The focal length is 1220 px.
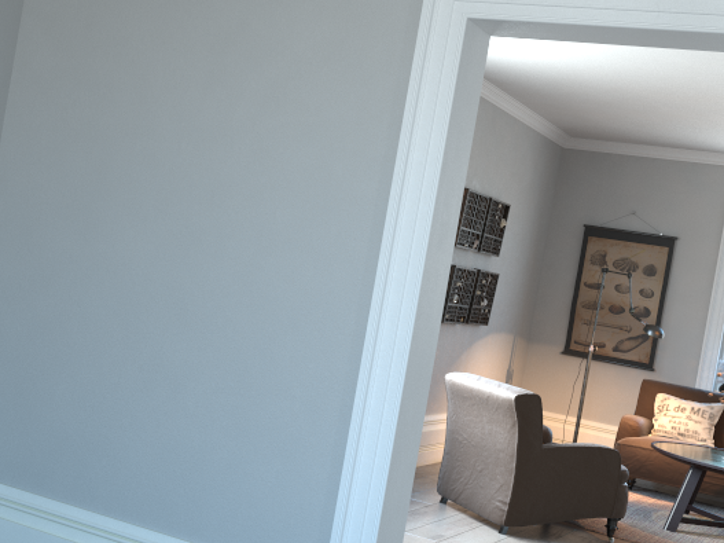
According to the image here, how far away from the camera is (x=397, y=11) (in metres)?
3.67

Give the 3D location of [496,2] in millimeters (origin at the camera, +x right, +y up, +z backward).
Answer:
(383, 771, -3530)

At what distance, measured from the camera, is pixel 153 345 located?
3.93 meters

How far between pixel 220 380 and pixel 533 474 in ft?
10.9

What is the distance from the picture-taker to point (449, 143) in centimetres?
360

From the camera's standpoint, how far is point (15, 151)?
4217mm

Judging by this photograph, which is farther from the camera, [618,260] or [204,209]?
[618,260]

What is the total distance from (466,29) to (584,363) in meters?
7.41

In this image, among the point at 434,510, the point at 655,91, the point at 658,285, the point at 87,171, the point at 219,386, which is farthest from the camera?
the point at 658,285

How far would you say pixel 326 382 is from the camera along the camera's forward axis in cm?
368

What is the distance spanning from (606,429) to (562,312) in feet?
3.48

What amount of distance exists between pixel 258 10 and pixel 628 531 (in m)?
4.77

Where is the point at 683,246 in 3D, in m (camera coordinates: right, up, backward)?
(2.67, 0.21, -10.40)

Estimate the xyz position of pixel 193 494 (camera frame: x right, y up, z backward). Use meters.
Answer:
(-0.54, -0.71, -3.84)

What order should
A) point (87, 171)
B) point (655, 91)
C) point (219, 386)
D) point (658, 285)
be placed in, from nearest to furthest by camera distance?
point (219, 386)
point (87, 171)
point (655, 91)
point (658, 285)

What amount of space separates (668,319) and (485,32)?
7121 mm

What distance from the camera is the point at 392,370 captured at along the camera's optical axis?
11.8 feet

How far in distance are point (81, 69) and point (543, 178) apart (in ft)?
22.3

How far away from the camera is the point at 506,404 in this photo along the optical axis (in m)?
6.75

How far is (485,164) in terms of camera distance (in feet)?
29.7

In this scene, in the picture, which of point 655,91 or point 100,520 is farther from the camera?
point 655,91

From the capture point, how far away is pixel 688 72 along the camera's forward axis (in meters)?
7.20
